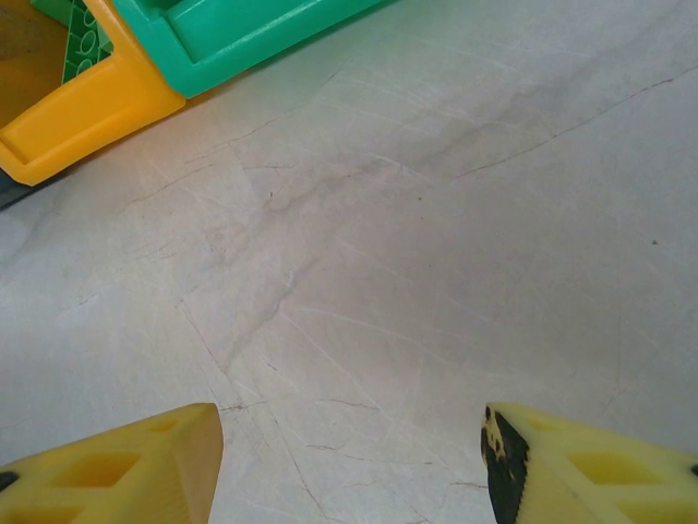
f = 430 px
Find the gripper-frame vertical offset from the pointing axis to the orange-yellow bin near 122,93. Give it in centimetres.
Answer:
5.8 up
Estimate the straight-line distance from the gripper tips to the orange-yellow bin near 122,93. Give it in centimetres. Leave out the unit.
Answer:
16.2
